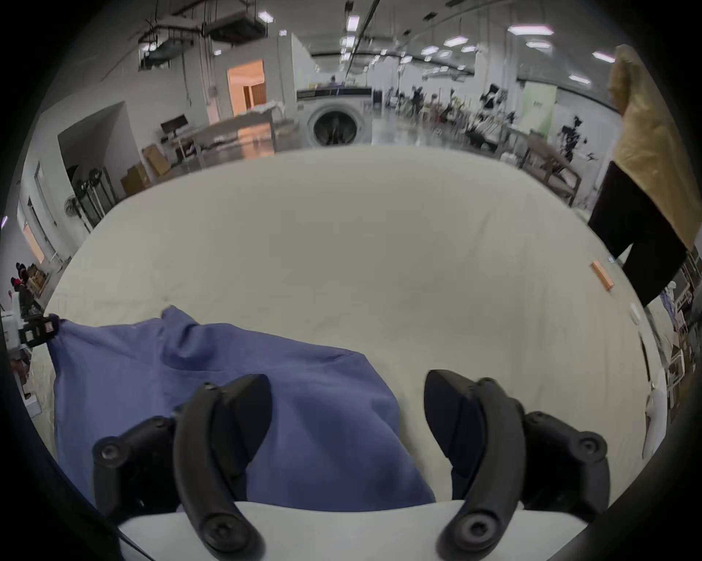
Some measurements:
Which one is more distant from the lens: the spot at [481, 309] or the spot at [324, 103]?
the spot at [324, 103]

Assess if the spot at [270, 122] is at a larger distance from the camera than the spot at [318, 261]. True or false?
true

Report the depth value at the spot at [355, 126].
about 134.0 cm

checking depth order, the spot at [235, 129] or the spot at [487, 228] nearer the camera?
the spot at [487, 228]

